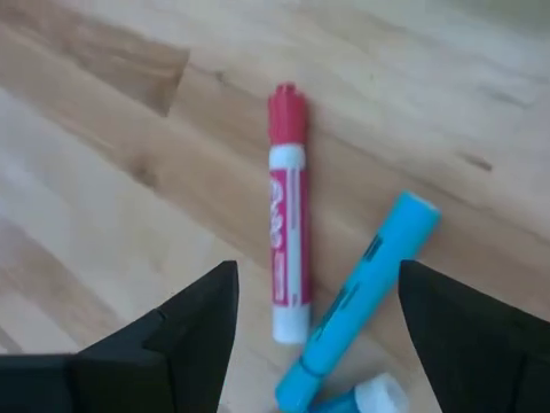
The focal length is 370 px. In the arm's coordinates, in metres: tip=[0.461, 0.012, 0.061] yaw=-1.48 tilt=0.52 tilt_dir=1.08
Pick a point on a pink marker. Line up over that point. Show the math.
Pink marker: pixel (288, 108)
Where the gripper would land: (370, 237)
Gap right in the picture ≈ -0.037 m
Gap up in the picture ≈ 0.059 m
Picture right, in the arm's axes = (cos(yaw), sin(yaw)) = (cos(-1.48), sin(-1.48)) = (0.091, -0.996)
Picture up, in the arm's axes = (-sin(yaw), cos(yaw)) = (0.996, 0.091)
Move = gap right · picture right + gap up · picture up = -0.037 · (0.091, -0.996) + 0.059 · (0.996, 0.091) = (0.055, 0.042) m
Goal = tip + move = (0.461, 0.012) + (0.055, 0.042) = (0.516, 0.054) m
Distance to move = √(0.055² + 0.042²) = 0.069 m
Lined up already (within 0.02 m)? 0.069 ≥ 0.02, so no
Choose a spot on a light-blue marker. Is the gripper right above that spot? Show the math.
Light-blue marker: pixel (413, 218)
Where the gripper would land: (370, 237)
Gap right in the picture ≈ 0.020 m
Gap up in the picture ≈ 0.010 m
Picture right, in the arm's axes = (cos(yaw), sin(yaw)) = (cos(-1.48), sin(-1.48)) = (0.091, -0.996)
Picture up, in the arm's axes = (-sin(yaw), cos(yaw)) = (0.996, 0.091)
Move = gap right · picture right + gap up · picture up = 0.020 · (0.091, -0.996) + 0.010 · (0.996, 0.091) = (0.012, -0.019) m
Goal = tip + move = (0.461, 0.012) + (0.012, -0.019) = (0.473, -0.007) m
Distance to move = √(0.012² + (-0.019)²) = 0.022 m
Lined up (within 0.02 m)? 0.022 ≥ 0.02, so no
